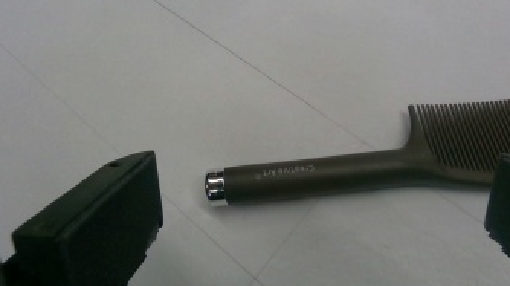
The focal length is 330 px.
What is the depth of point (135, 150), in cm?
19.2
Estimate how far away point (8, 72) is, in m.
0.22
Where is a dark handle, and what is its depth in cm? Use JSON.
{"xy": [373, 170], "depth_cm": 16.6}
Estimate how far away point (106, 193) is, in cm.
7.0
